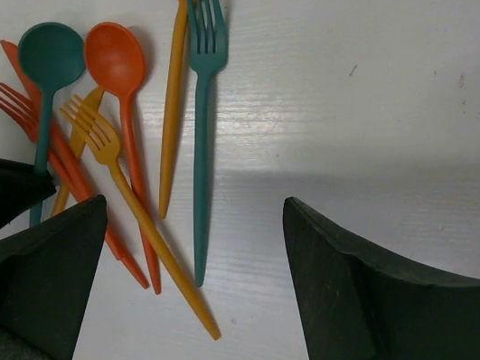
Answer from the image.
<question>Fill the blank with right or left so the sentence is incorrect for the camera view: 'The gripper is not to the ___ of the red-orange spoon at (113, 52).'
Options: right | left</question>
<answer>right</answer>
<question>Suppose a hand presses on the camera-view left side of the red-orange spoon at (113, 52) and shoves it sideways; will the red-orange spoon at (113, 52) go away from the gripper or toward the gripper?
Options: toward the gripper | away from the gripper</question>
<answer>toward the gripper</answer>
